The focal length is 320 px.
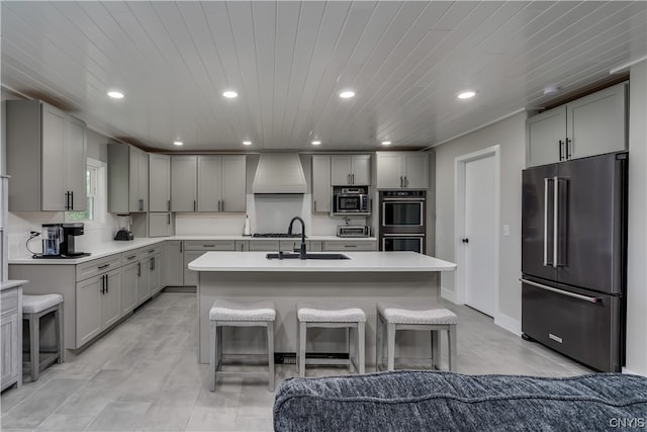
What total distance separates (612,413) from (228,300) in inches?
94.9

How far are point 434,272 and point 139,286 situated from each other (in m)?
3.77

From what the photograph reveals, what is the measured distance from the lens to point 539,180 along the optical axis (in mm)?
3145

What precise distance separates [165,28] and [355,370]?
109 inches

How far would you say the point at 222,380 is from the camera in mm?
2566

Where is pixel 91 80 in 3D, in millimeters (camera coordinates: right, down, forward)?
(-1900, -1109, 2643)

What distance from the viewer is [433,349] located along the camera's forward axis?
9.25 ft

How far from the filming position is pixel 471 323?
13.0 ft

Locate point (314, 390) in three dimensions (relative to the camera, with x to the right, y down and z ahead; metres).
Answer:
(-0.02, 0.39, 0.72)

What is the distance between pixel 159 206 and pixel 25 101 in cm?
272

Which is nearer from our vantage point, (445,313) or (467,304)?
(445,313)

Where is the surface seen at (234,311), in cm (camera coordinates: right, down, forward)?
(-66, 70, 239)

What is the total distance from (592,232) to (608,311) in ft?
2.03

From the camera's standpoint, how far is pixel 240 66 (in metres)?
2.37

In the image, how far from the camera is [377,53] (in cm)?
221

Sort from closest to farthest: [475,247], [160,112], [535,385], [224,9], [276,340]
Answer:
[535,385], [224,9], [276,340], [160,112], [475,247]

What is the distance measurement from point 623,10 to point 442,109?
5.75 ft

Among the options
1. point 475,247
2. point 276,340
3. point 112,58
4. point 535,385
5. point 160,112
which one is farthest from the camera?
point 475,247

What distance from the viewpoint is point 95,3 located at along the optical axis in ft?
5.45

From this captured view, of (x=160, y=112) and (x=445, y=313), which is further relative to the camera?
(x=160, y=112)

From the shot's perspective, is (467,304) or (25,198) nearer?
(25,198)

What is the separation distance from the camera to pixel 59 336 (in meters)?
2.88

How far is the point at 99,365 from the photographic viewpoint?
283 cm
